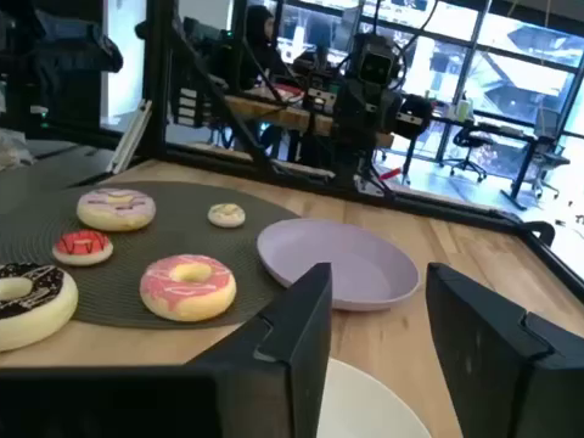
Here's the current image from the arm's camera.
**Question:** Exercise: find the lateral displacement from the fingertips to the pink-iced donut at [187, 281].
**Answer:** 158 millimeters left

**Question:** How far forward of the tool tip is the white plate at [366, 413], along the tool axis?
**Answer:** about 125 millimeters

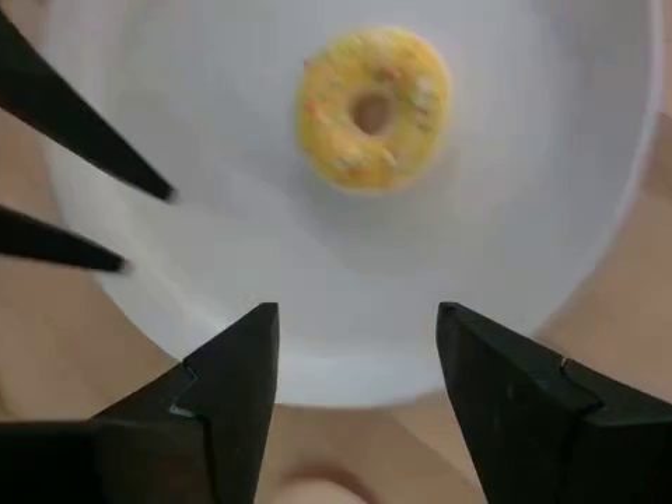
**Question:** Exercise: find the lateral displacement from the fingertips to the white plate at [489, 240].
**Answer:** 42 millimeters right

**Question:** How far forward of the tool tip is the white plate at [489, 240], along the tool axis?
**Answer:** about 43 millimeters

